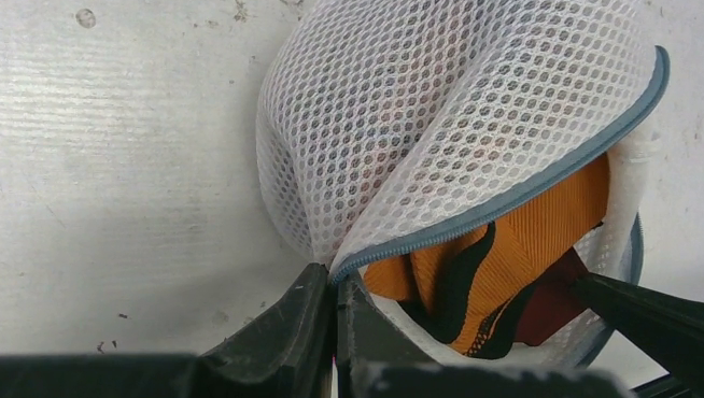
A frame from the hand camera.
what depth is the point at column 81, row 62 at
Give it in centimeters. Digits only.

17.8

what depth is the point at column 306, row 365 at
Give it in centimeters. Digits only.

8.1

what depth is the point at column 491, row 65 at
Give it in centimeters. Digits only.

13.3

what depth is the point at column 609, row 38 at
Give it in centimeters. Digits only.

12.9

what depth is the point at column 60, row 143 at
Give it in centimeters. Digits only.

17.5

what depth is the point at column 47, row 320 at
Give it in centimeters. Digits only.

17.4

